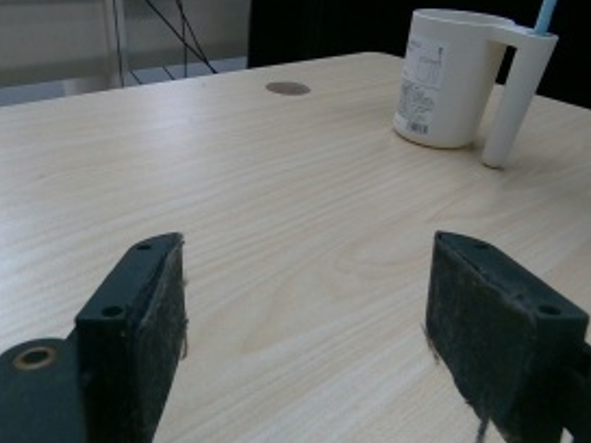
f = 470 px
From this vantage point, how far off is pixel (281,268)? Tell me briefly.
Answer: Close to 24.1 cm.
distance from camera to pixel (16,3)? Tell me briefly.
Answer: 128.3 cm or so.
The mug located at (444,74) and pixel (51,315): which is further from the camera? Tell me briefly.
Answer: The mug located at (444,74) is more distant.
Measure how far pixel (568,231) and the mug located at (444,74) are from each other. Tell me briefly.
Answer: They're about 14.5 cm apart.
nearer the camera? pixel (568,231) or pixel (463,74)
Tell me briefly.
Answer: I'd say pixel (568,231).
Not the pixel distance, the real one: how far is pixel (463,74) from pixel (51,315)? Tell me briefly.
Answer: Around 32.1 cm, point to point.
Range to pixel (53,140)? Tell me briefly.
Answer: Roughly 34.7 cm from the viewpoint.
need distance pixel (53,140) to pixel (281,268)
Tell me briefly.
Answer: The distance is about 22.3 cm.
